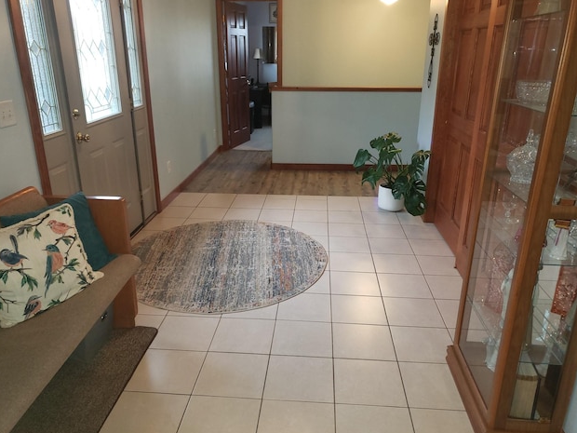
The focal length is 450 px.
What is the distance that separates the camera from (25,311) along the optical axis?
5.58 feet

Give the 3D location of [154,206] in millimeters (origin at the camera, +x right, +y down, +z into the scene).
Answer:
(-1224, -93, 4052)

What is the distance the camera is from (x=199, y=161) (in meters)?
5.47

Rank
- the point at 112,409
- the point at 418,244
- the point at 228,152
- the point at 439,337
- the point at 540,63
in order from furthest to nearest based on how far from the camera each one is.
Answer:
the point at 228,152
the point at 418,244
the point at 439,337
the point at 112,409
the point at 540,63

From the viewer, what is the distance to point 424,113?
3988 mm

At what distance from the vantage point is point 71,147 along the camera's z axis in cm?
267

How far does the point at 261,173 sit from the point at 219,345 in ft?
11.2

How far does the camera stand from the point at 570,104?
127 cm

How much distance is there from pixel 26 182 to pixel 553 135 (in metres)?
2.29

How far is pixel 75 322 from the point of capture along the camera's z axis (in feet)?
5.63

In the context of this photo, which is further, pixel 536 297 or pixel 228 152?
pixel 228 152

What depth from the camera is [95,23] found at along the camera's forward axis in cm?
297

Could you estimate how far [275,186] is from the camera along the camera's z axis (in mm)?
4937

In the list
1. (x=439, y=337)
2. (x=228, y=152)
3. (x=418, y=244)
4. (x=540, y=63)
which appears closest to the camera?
(x=540, y=63)

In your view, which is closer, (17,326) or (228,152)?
(17,326)

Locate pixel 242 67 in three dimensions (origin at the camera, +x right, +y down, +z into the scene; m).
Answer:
(-0.71, -2.30, 6.88)

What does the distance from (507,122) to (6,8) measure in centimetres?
222

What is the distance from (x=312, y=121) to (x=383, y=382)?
3.92 metres

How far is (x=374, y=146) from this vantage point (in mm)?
4079

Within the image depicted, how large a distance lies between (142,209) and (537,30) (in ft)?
10.3

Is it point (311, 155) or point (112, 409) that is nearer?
point (112, 409)

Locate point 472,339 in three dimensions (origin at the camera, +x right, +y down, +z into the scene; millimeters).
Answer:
(810, 541, 1965)

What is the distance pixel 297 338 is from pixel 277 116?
11.9 ft
